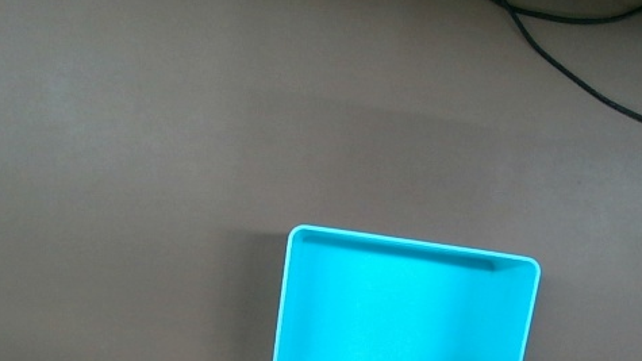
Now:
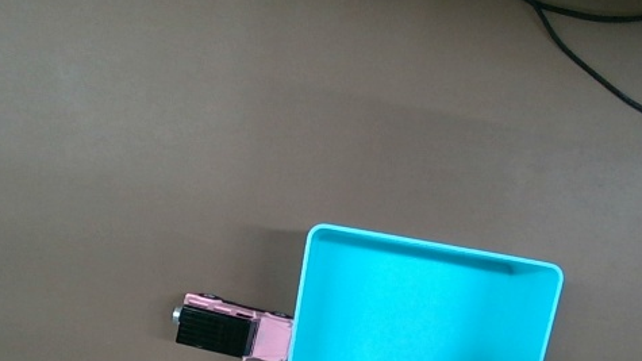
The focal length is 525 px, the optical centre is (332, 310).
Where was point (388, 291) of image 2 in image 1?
[373, 290]
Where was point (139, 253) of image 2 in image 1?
[129, 259]
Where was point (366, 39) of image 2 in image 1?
[345, 46]
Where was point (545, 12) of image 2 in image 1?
[519, 16]
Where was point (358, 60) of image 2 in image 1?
[338, 66]
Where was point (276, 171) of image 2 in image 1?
[260, 175]
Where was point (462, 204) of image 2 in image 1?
[444, 204]
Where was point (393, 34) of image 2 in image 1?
[371, 40]
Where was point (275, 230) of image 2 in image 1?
[260, 233]
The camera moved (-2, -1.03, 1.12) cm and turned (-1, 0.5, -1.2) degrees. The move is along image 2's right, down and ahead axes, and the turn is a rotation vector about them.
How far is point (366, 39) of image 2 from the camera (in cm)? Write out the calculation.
Same point in image 1: (345, 46)
Lens distortion: small
Corrected for the turn = (345, 46) rotated by (1, -0.5, 1.2) degrees = (346, 35)
Shift in x = 346 - 366 = -20 px
Pixels from centre = 346 - 332 = 14 px
Depth = (focal length * move right - pixels from centre * move ahead) / shift = (525 * (-2) - 14 * 1.12) / (-20) = (-1050 - 15.68) / (-20) = -1065.68 / (-20) = 53.3 cm
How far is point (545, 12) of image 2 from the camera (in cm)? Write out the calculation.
Same point in image 1: (519, 16)
Lens distortion: small
Corrected for the turn = (519, 16) rotated by (1, -0.5, 1.2) degrees = (522, 9)
Shift in x = 522 - 545 = -23 px
Pixels from centre = 522 - 332 = 190 px
Depth = (focal length * move right - pixels from centre * move ahead) / shift = (525 * (-2) - 190 * 1.12) / (-23) = (-1050 - 212.8) / (-23) = -1262.8 / (-23) = 54.9 cm
